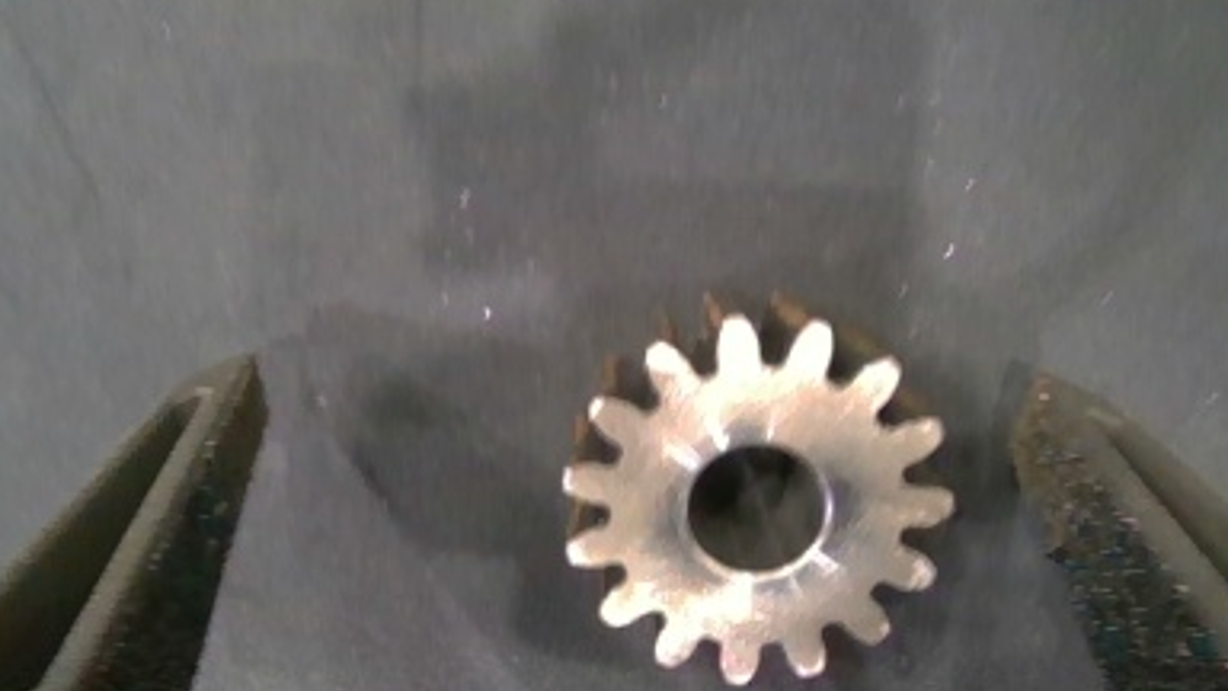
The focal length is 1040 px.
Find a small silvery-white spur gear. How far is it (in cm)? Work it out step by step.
Position in the image: (756, 497)
Edges: (597, 505), (939, 489)
Size in the image = √((939 - 597)² + (505 - 489)²) = 342 px
True size ≈ 4.0 cm
Depth = focal length × true size / size in the image = 1040 × 4.0 / 342 = 12.2 cm
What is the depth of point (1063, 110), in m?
0.126
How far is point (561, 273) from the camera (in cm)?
13.4
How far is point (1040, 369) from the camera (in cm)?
13.3
